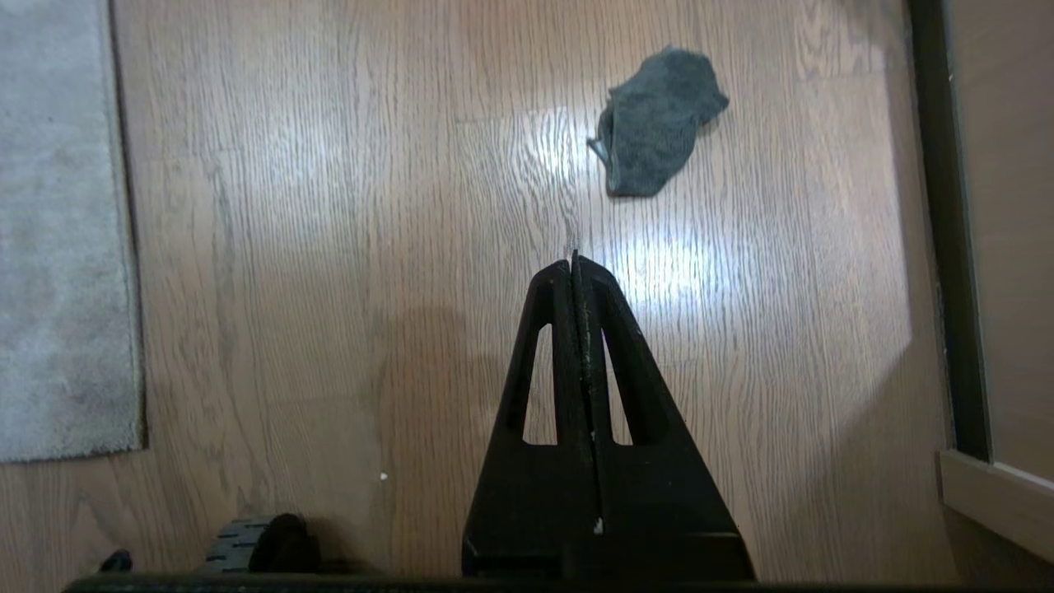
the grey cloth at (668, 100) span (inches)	6.4
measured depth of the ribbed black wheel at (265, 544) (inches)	20.3
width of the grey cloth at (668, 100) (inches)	4.2
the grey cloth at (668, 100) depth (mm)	532
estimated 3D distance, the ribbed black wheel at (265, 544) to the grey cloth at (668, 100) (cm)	59.7
